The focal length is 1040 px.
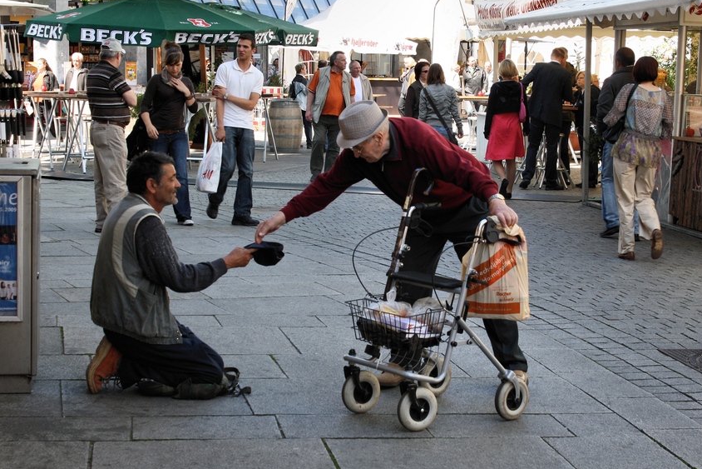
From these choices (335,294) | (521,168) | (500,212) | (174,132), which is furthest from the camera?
(521,168)

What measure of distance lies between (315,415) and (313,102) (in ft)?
30.9

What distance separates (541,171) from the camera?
15.9 m

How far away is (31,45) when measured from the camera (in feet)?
91.8

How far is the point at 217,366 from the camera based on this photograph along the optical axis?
5.10 m

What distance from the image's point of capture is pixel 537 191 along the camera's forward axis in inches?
596

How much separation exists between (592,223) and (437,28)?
1492cm

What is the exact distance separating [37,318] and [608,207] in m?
7.27

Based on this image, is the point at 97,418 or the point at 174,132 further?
the point at 174,132

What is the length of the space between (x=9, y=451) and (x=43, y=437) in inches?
7.9

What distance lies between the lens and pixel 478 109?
2495cm

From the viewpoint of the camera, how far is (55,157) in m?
18.3

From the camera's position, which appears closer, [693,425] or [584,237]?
[693,425]

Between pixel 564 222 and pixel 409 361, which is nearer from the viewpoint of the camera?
pixel 409 361

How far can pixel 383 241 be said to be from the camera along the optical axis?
406 inches

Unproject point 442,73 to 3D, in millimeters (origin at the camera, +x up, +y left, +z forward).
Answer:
(2127, -1218, 13719)

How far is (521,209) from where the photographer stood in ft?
43.2

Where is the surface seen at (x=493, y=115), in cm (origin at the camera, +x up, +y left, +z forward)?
(163, -196, 1419)

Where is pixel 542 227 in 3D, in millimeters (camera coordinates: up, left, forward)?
(84, -2160, 11640)

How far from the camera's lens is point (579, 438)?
15.5ft

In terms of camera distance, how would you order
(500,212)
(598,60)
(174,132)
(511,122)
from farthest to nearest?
1. (598,60)
2. (511,122)
3. (174,132)
4. (500,212)

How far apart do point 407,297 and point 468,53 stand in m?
21.9

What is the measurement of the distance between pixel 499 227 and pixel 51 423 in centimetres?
217
